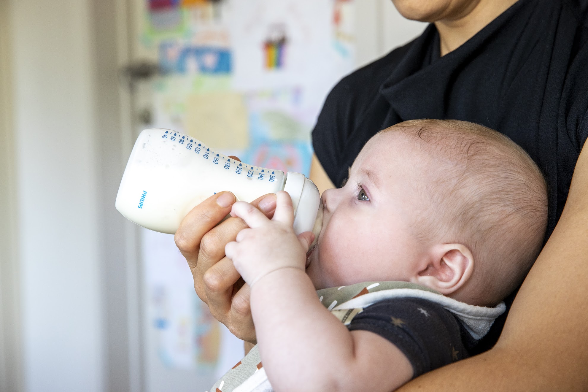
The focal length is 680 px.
does the point at <536, 313> sit closer to the lens than the baby bottle does Answer: yes
Guess how far the point at <153, 147> is from the lens. Answer in millimetres. Answer: 465 mm
What's the 3D distance the baby bottle near <200, 178> to the point at <428, 332>? Answer in millimetres. Answer: 182 mm
the depth at the point at <497, 178>? Answer in millimetres. Answer: 477 mm
